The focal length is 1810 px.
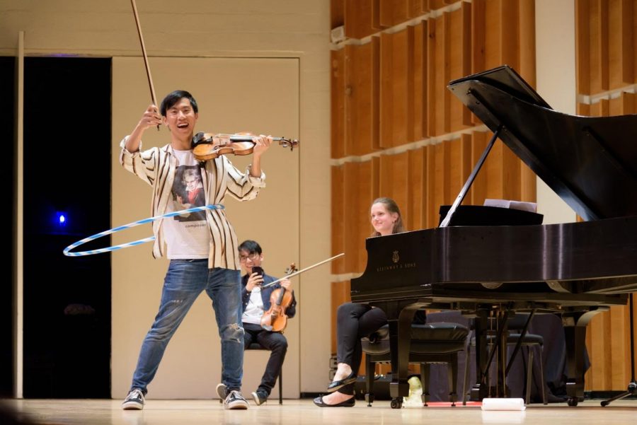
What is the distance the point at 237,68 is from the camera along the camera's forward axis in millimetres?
17250

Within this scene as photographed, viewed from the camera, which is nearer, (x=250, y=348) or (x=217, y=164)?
(x=217, y=164)

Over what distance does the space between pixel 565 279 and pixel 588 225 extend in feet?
0.80

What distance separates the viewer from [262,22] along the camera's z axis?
56.6ft

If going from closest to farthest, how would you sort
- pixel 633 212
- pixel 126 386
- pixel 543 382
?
pixel 633 212, pixel 543 382, pixel 126 386

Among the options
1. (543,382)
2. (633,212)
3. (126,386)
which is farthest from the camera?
(126,386)

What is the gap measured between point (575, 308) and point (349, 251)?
7.37 m

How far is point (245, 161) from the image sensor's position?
17.1 metres

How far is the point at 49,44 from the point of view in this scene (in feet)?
55.6

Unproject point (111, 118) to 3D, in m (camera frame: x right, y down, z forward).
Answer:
(-1.93, -0.88, 16.87)

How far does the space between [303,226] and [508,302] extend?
28.4ft

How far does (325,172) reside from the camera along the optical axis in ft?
56.2

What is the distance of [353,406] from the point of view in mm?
10664

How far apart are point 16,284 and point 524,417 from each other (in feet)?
33.9

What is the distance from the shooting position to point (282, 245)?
1691 centimetres

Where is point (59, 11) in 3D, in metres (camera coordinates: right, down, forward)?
(-2.46, -1.90, 17.09)

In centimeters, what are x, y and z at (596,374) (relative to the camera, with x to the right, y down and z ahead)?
(197, 115, 1284)

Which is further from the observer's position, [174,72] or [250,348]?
[174,72]

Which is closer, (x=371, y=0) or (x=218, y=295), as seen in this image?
(x=218, y=295)

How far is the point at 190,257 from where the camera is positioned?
27.1ft

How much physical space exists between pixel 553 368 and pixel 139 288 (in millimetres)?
5397

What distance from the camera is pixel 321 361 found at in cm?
1673

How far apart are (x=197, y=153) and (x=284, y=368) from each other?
832 cm
